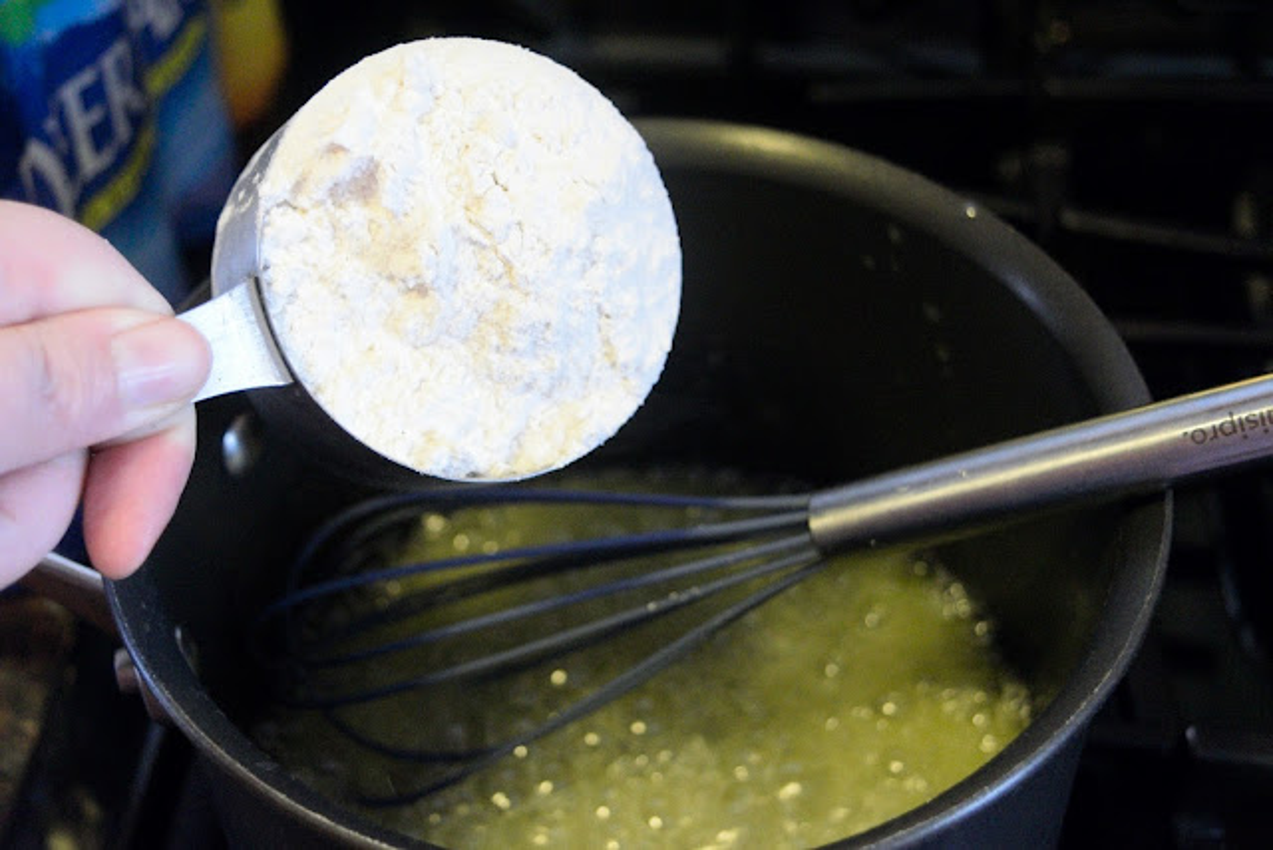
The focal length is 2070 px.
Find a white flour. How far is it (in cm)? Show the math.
Location: (468, 257)
Edges: (357, 66), (583, 452)
Apparent span = √((583 - 357)² + (452 - 66)²) = 447 px
Physical span ≈ 7.7 cm
Depth = focal length × physical span / apparent span = 2070 × 7.7 / 447 = 35.7 cm
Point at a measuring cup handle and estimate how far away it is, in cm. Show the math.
Location: (237, 343)
Edges: (223, 293), (251, 387)
Apparent span = √((251 - 223)² + (387 - 293)²) = 98 px
Physical span ≈ 1.6 cm
Depth = focal length × physical span / apparent span = 2070 × 1.6 / 98 = 33.8 cm
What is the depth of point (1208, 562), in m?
0.45
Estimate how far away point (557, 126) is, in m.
0.36
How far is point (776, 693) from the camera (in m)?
0.44
